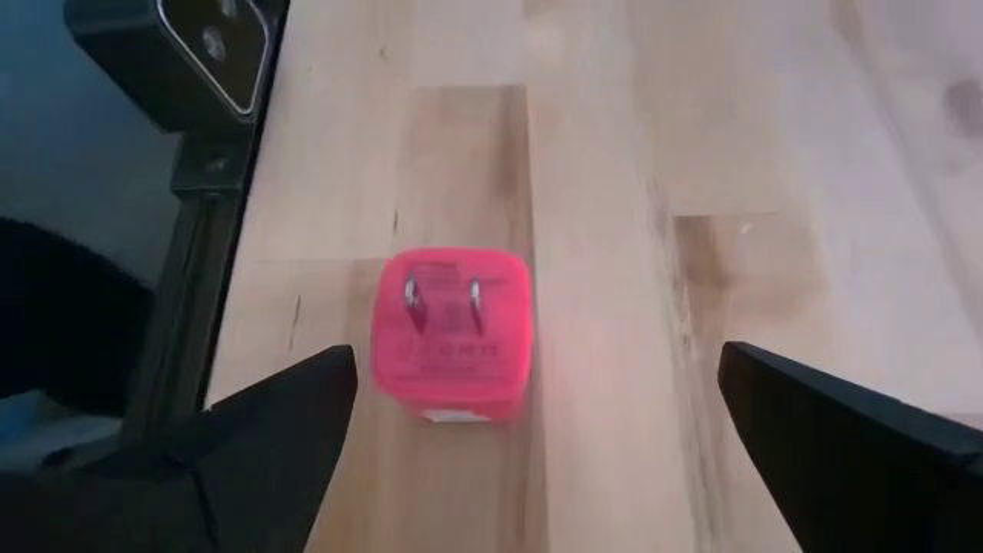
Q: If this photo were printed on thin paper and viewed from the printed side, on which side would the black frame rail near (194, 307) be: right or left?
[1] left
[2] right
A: [1]
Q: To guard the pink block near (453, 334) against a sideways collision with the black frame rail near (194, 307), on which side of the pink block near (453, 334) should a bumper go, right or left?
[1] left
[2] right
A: [1]
